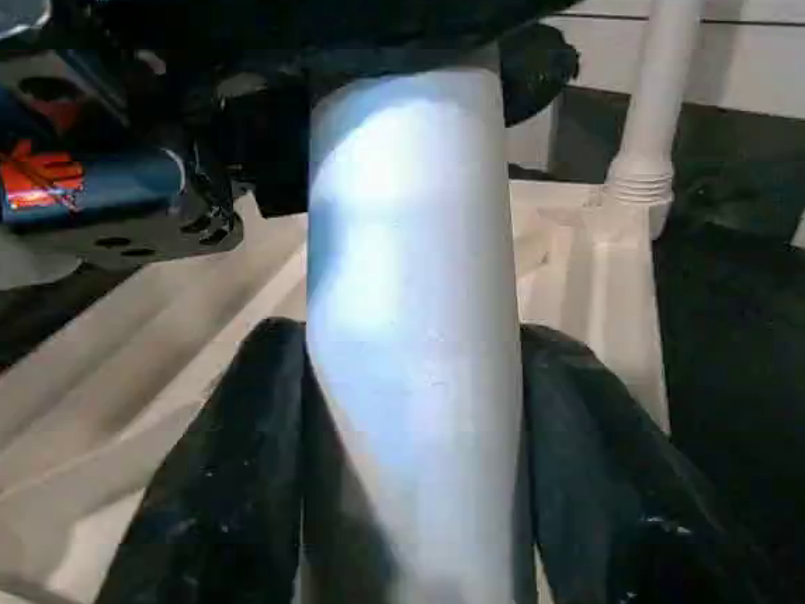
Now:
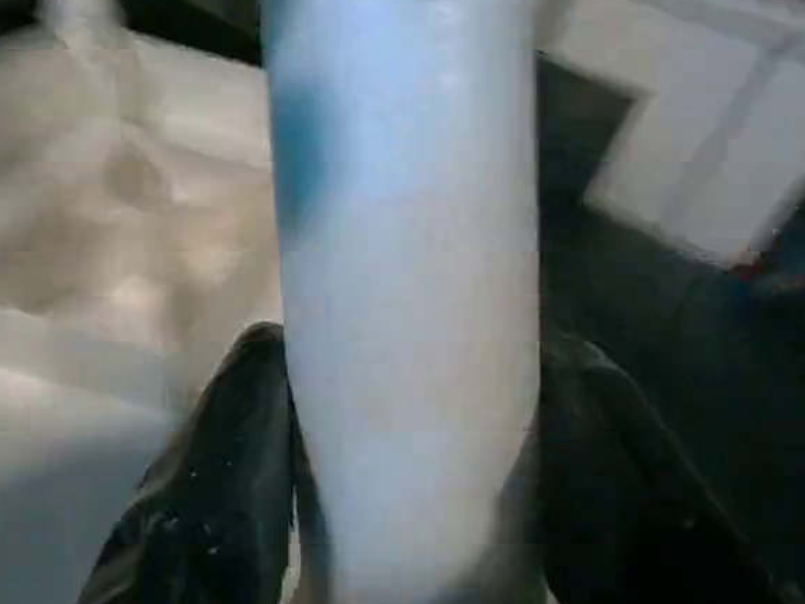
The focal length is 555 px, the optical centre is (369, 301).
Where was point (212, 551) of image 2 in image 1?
on the gripper
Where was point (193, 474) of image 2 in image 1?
on the gripper
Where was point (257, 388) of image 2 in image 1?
on the gripper
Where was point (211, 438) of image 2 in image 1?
on the gripper
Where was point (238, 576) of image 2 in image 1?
on the gripper
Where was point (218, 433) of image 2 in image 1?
on the gripper
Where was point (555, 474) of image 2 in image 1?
on the gripper
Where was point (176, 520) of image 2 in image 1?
on the gripper
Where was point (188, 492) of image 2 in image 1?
on the gripper
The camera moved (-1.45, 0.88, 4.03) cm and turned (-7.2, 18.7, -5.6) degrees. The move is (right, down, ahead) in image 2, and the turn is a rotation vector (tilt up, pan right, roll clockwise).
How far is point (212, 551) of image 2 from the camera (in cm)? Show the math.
Same point in image 1: it moves with the camera, so can't triangulate
Depth ≈ 5.8 cm
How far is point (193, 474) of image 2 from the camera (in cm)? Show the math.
Same point in image 1: it moves with the camera, so can't triangulate
Depth ≈ 6.3 cm
